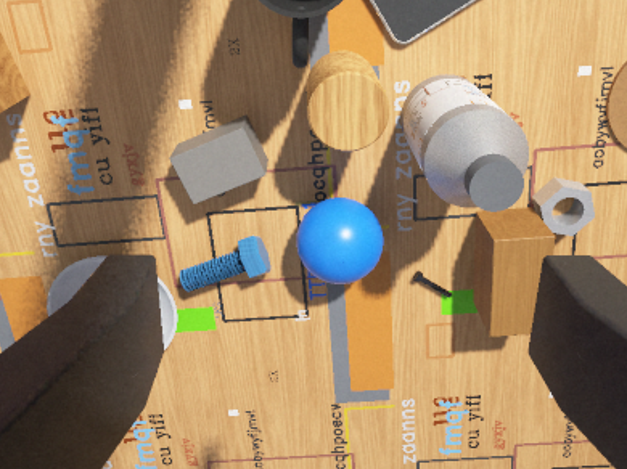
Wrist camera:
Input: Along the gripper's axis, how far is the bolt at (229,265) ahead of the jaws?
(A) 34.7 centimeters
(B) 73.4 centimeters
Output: (A) 34.7 centimeters
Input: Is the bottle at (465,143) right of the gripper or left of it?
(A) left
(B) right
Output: (B) right
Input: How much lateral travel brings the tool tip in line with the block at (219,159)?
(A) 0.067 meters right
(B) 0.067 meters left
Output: (B) 0.067 meters left
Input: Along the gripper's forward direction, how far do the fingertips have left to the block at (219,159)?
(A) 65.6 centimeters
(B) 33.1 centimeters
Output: (B) 33.1 centimeters
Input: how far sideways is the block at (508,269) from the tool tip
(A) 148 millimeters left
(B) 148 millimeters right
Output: (B) 148 millimeters right
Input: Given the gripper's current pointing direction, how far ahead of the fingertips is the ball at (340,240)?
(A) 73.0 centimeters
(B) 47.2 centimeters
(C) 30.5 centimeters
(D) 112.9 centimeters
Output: (C) 30.5 centimeters
